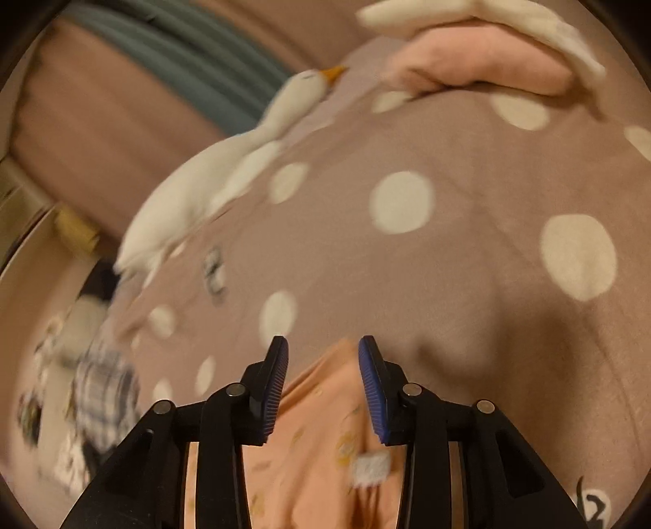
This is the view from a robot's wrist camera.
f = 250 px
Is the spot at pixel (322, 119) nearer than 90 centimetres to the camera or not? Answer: Yes
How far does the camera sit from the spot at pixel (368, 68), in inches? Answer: 18.9 inches
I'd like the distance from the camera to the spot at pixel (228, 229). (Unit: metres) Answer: 0.402 metres
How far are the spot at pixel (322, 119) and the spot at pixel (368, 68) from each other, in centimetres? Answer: 22.8 centimetres
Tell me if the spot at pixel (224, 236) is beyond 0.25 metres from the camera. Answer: Yes
